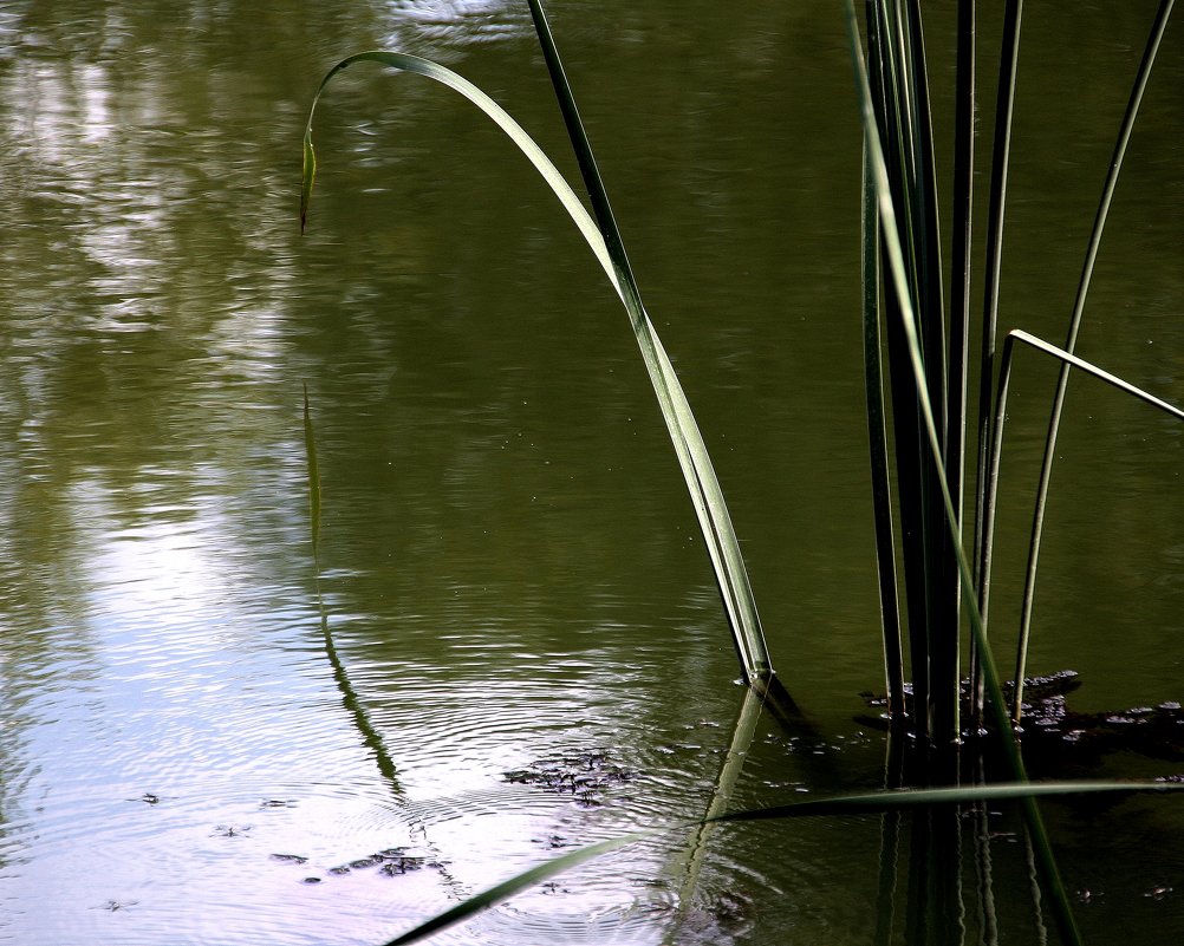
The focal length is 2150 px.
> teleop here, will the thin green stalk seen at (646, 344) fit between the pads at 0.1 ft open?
Yes
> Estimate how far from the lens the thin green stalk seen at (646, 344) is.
Roughly 6.0 ft from the viewpoint.
